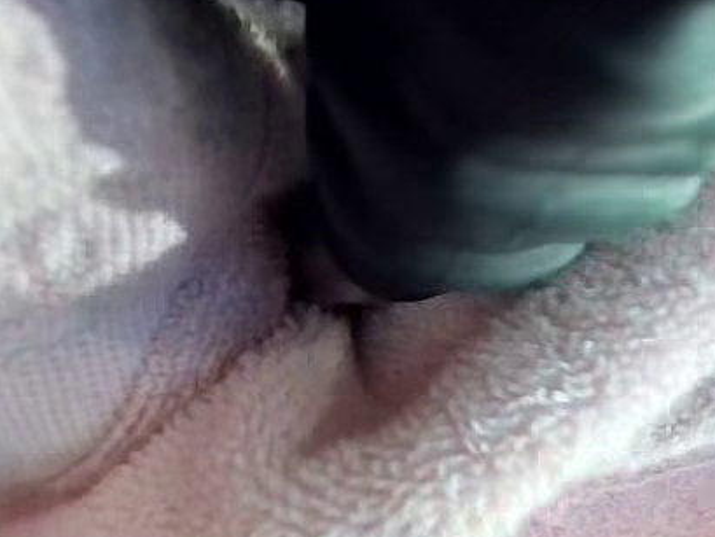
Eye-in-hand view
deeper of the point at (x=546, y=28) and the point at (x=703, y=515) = The point at (x=703, y=515)
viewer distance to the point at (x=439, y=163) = 2.7 inches
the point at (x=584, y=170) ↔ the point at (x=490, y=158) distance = 0.4 inches
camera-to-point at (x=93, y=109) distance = 2.6 inches
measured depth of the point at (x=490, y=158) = 2.6 inches
